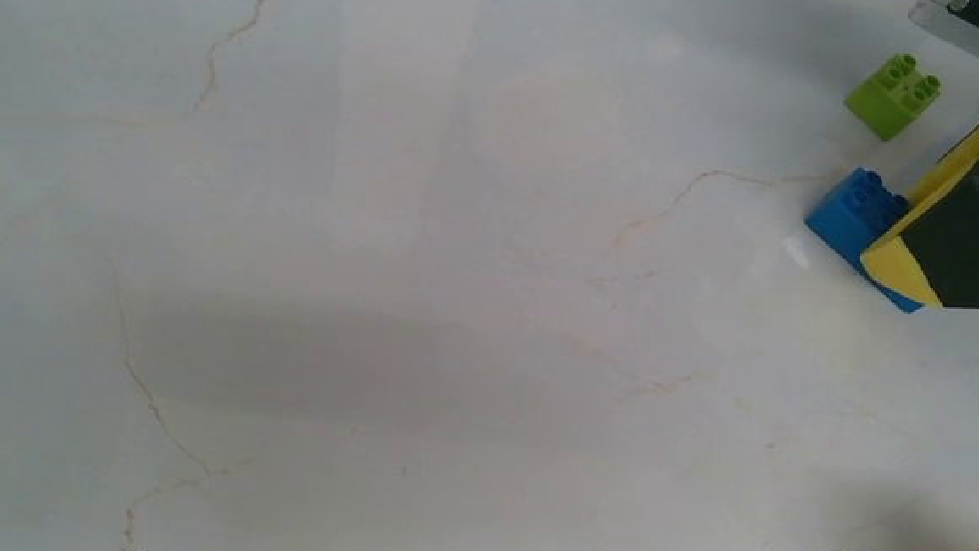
> From the blue brick at (859, 211) to the green brick at (893, 97): what is the 3D move in camera-relative left/right, up/down and forward/back?
right: 1.5 inches, up: 2.5 inches, forward: 1.4 inches
> I need to know whether the green brick at (893, 97) is too wide for fingers that open to 0.8 inches. Is it?
yes
